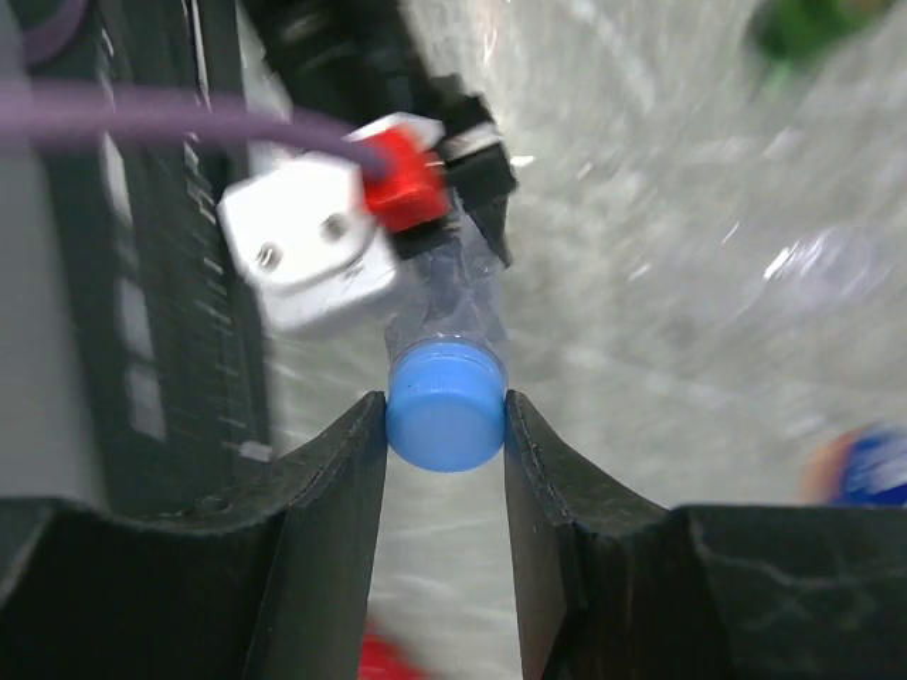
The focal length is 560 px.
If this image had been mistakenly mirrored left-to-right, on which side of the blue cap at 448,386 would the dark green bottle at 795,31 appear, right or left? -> Left
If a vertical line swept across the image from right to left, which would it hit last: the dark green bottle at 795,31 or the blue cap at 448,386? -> The blue cap
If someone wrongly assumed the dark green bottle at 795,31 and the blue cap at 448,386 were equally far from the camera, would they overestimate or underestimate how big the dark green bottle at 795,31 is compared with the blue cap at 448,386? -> Underestimate
